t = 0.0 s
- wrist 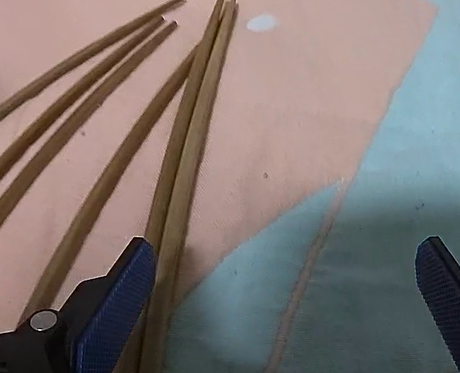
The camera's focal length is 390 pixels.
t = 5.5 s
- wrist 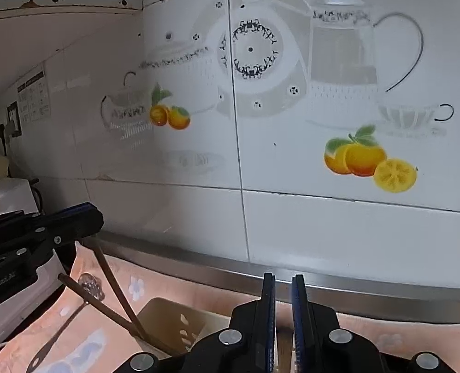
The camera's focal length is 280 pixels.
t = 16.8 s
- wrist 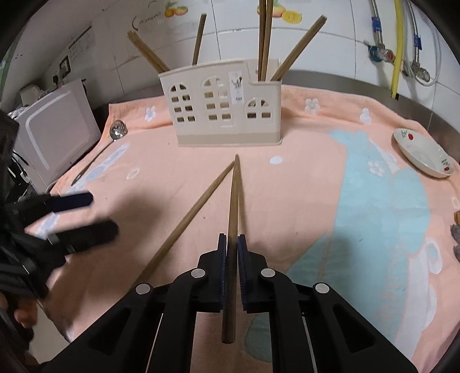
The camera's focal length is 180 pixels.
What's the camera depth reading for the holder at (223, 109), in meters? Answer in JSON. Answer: {"estimate_m": 0.247}
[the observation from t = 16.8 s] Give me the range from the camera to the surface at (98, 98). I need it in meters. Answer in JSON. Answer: {"estimate_m": 0.435}
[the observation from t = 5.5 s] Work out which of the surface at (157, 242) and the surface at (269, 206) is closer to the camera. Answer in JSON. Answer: {"estimate": "surface at (269, 206)"}
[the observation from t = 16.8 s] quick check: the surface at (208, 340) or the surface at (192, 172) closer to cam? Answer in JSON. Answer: {"estimate": "surface at (208, 340)"}
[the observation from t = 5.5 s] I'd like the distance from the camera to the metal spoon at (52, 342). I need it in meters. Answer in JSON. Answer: {"estimate_m": 0.389}
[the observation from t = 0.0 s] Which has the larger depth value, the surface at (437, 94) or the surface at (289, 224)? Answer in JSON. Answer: {"estimate": "surface at (437, 94)"}
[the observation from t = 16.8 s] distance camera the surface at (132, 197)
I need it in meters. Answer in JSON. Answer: {"estimate_m": 0.226}
